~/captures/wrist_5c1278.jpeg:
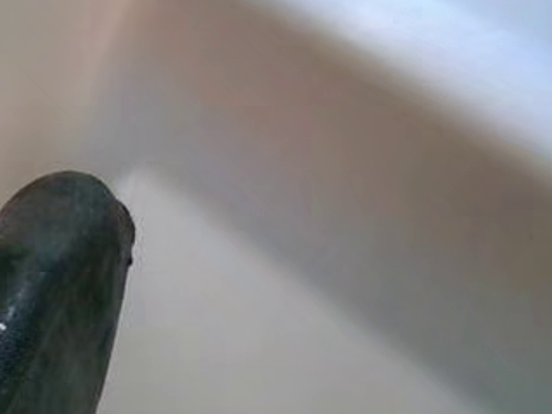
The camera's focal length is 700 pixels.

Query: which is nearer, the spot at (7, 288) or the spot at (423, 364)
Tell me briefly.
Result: The spot at (7, 288), it seems.
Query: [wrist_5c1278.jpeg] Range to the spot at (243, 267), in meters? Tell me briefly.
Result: Somewhere near 0.236 m.
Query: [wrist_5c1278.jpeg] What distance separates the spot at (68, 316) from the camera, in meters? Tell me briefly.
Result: The depth is 0.071 m.
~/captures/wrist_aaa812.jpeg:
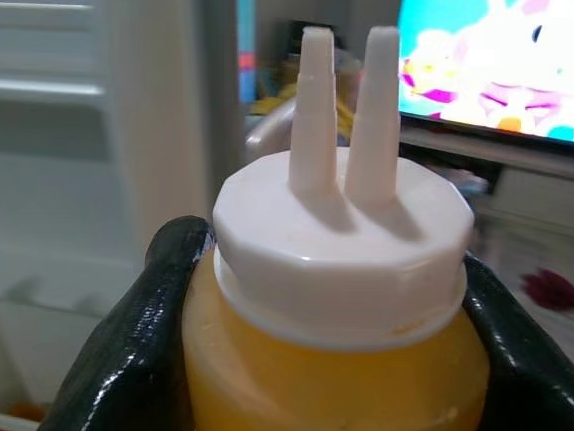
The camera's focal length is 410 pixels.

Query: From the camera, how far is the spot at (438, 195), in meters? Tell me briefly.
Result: 0.068 m.
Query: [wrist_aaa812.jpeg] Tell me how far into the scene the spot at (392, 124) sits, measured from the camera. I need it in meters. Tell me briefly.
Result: It's about 0.063 m away.
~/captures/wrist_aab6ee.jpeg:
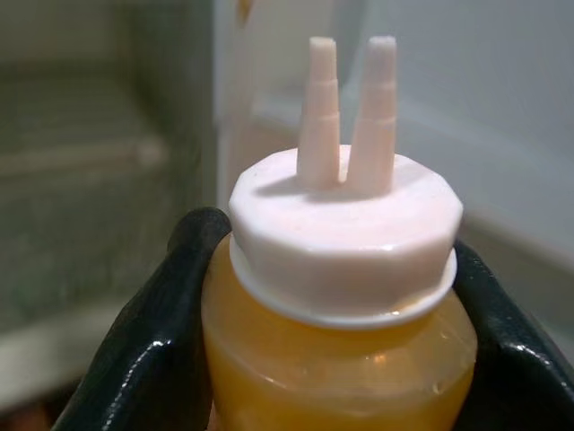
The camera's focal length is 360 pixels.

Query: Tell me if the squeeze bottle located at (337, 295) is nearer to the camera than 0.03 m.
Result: No.
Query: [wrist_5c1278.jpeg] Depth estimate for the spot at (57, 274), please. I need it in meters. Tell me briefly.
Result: The camera is 0.070 m from the spot at (57, 274).
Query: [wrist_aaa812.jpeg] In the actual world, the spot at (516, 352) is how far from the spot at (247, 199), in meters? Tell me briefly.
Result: Around 0.046 m.
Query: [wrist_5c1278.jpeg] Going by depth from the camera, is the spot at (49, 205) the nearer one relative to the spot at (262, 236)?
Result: Yes.
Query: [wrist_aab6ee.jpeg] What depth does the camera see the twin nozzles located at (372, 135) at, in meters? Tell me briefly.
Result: About 0.055 m from the camera.
